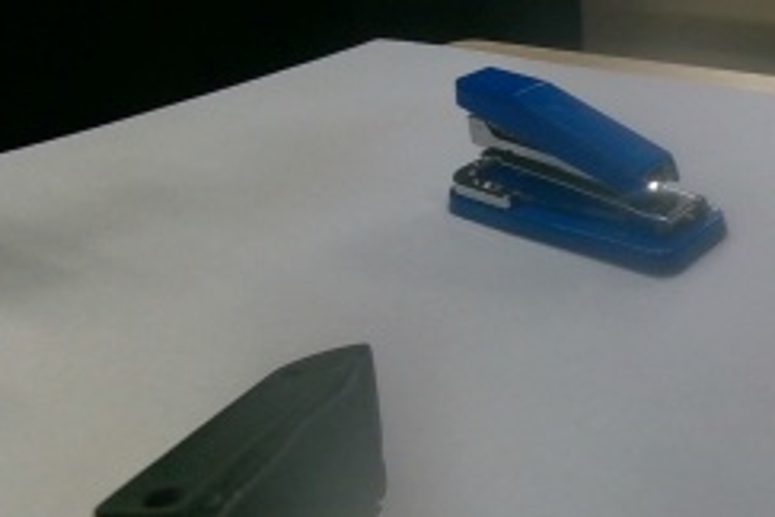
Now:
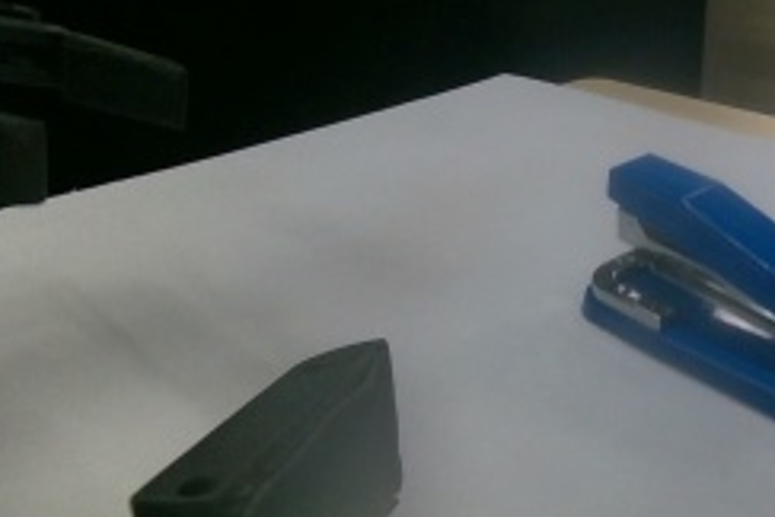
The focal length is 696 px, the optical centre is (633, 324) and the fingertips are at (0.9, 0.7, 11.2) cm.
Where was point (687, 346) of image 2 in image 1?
[529, 215]
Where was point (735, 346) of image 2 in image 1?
[568, 210]
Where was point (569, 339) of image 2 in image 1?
[436, 230]
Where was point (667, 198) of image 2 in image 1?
[502, 97]
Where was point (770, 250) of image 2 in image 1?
[586, 127]
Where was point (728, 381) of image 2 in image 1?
[565, 237]
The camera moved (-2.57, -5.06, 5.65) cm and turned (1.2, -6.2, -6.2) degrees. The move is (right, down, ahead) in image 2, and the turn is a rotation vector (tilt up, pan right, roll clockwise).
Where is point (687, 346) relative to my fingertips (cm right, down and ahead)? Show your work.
In image 1: (529, 215)
Lens distortion: small
Corrected for the turn = (529, 215) rotated by (-1.2, 6.2, 6.2) degrees = (617, 224)
Parallax in y = 224 - 346 = -122 px
Pixels from centre = 224 - 324 = -100 px
Depth = (focal length * move down - pixels from centre * move ahead) / parallax = (696 * (-5.06) - (-100) * 5.65) / (-122) = (-3521.76 - (-565)) / (-122) = -2956.76 / (-122) = 24.2 cm
Right of the camera = (x - centre x) * depth / focal length = (687 - 633) * 24.2 / 696 = 1.9 cm
Down from the camera = (y - centre y) * depth / focal length = (346 - 324) * 24.2 / 696 = 0.8 cm
Offset = (right, down, depth) - fingertips = (1.9, 0.8, 24.2) - (0.9, 0.7, 11.2) = (1.0, 0.1, 13.0) cm
Between the fingers? no
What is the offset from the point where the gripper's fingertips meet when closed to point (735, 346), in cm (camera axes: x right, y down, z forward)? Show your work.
In image 1: (568, 210)
Lens distortion: small
Corrected for the turn = (568, 210) rotated by (-1.2, 6.2, 6.2) degrees = (655, 223)
Parallax in y = 223 - 346 = -123 px
Pixels from centre = 223 - 324 = -101 px
Depth = (focal length * move down - pixels from centre * move ahead) / parallax = (696 * (-5.06) - (-101) * 5.65) / (-123) = (-3521.76 - (-570.65)) / (-123) = -2951.11 / (-123) = 24.0 cm
Right of the camera = (x - centre x) * depth / focal length = (735 - 633) * 24.0 / 696 = 3.5 cm
Down from the camera = (y - centre y) * depth / focal length = (346 - 324) * 24.0 / 696 = 0.8 cm
Offset = (right, down, depth) - fingertips = (3.5, 0.8, 24.0) - (0.9, 0.7, 11.2) = (2.6, 0.1, 12.8) cm
Between the fingers? no
